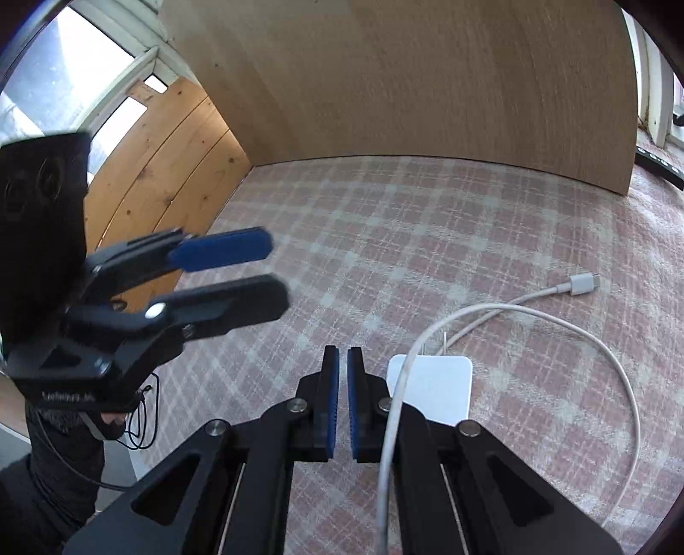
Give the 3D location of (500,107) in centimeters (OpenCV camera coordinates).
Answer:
(11.8, -13.2, 13.7)

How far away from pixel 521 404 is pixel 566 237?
0.371 ft

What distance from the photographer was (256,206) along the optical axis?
0.361 m

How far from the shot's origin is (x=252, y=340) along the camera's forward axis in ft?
0.786

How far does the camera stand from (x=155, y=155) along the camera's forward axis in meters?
0.351

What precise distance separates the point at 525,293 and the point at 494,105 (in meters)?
0.141

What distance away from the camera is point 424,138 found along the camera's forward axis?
208 mm

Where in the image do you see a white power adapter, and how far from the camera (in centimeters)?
(431, 388), 11.8 centimeters

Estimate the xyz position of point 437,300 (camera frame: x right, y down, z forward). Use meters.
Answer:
(0.062, 0.010, 0.164)

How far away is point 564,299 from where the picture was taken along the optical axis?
116mm

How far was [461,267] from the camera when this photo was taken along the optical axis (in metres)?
0.164

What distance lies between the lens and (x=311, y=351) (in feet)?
0.647

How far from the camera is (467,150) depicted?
0.624 ft

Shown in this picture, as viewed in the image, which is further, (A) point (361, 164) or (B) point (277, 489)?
(A) point (361, 164)

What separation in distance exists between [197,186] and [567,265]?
52.9 cm

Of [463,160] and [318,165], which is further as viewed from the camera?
[318,165]

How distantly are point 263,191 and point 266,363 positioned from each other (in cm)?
26.9

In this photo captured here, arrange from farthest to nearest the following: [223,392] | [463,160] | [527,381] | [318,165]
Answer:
[318,165] → [223,392] → [463,160] → [527,381]

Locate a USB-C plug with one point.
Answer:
(581,284)
